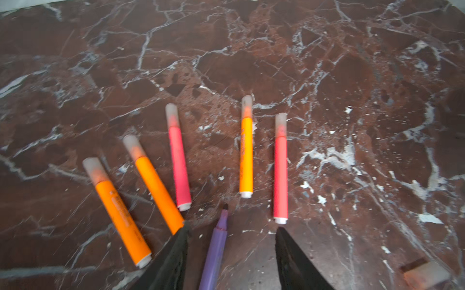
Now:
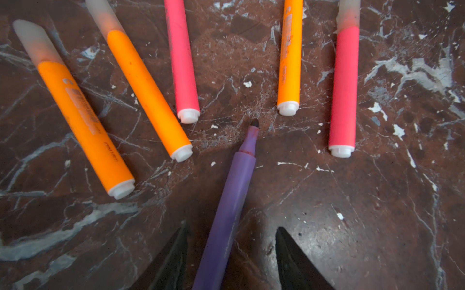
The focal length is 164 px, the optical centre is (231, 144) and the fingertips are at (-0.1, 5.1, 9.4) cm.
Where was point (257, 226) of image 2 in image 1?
[231, 278]
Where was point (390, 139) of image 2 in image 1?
[316, 206]
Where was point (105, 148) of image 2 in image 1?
[134, 234]
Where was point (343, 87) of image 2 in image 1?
[278, 177]
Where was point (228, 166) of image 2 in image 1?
[210, 238]
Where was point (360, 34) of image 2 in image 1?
[291, 136]
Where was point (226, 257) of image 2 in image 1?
out of view
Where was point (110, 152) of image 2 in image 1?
[136, 236]
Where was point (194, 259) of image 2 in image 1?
out of view
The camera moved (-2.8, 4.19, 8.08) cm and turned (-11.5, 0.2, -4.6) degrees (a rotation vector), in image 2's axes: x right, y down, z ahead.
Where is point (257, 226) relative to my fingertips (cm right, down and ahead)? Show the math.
Match in image 1: (231, 278)
Lens distortion: small
Corrected for the turn = (231, 278) rotated by (11.5, -0.2, 4.6) degrees = (222, 230)
Shift in x = 222 - 257 = -35 px
Pixels from centre = 222 - 231 = -9 px
Depth = (focal length * move right - pixels from centre * move ahead) / shift = (164 * (-2.8) - (-9) * 8.08) / (-35) = (-459.2 - (-72.72)) / (-35) = -386.48 / (-35) = 11.0 cm
Right of the camera: about 1.8 cm
Down from the camera: about 5.2 cm
From the fingertips = (right, down, depth) - fingertips = (1.8, 5.2, 11.0) - (-0.1, 5.1, 9.4) = (1.9, 0.1, 1.6) cm
Between the fingers? maybe
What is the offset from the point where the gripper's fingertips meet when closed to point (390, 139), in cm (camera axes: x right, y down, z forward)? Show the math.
Match in image 1: (316, 206)
Lens distortion: small
Corrected for the turn = (316, 206) rotated by (11.5, -0.2, 4.6) degrees = (307, 177)
Shift in x = 307 - 390 = -83 px
Pixels from centre = 307 - 231 = 76 px
Depth = (focal length * move right - pixels from centre * move ahead) / shift = (164 * (-2.8) - 76 * 8.08) / (-83) = (-459.2 - 614.08) / (-83) = -1073.28 / (-83) = 12.9 cm
Right of the camera = (x - centre x) * depth / focal length = (390 - 231) * 12.9 / 164 = 12.5 cm
Down from the camera = (y - centre y) * depth / focal length = (139 - 144) * 12.9 / 164 = -0.4 cm
From the fingertips = (right, down, depth) - fingertips = (12.5, -0.4, 12.9) - (-0.1, 5.1, 9.4) = (12.6, -5.5, 3.5) cm
Between the fingers? no
